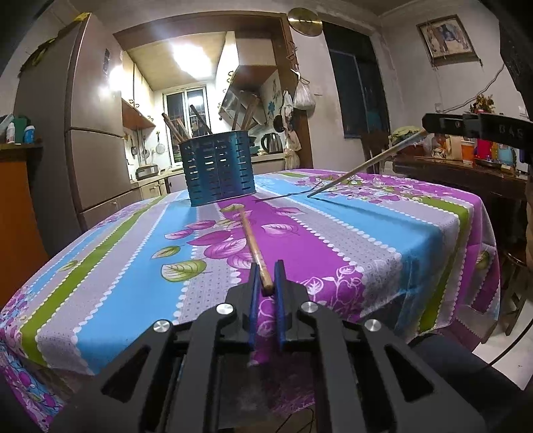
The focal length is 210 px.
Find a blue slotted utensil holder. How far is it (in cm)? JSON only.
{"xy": [218, 167], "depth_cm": 39.6}
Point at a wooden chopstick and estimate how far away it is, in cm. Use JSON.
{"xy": [253, 240], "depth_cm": 18.3}
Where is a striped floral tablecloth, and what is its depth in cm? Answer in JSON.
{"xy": [366, 240], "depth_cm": 15.8}
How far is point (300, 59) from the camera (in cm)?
125.5
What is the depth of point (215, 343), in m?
0.056
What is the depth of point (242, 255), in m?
0.169
